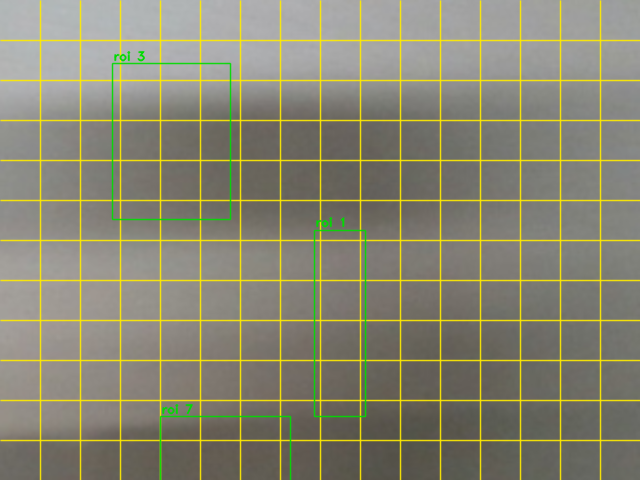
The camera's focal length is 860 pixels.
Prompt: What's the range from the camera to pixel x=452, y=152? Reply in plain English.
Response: Maybe 192mm.

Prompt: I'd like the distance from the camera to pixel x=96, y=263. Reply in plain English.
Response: 189mm.

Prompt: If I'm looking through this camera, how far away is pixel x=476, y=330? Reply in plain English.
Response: 203mm from the camera.

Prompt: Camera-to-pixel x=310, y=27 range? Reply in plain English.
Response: It's 183mm away.

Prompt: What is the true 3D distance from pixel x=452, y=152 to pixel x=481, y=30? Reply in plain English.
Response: I'd say 26mm.

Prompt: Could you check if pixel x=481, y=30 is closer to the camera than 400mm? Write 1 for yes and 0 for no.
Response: 1

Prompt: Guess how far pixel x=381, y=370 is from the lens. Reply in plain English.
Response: 202mm.

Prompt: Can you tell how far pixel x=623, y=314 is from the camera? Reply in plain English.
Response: Roughly 206mm.

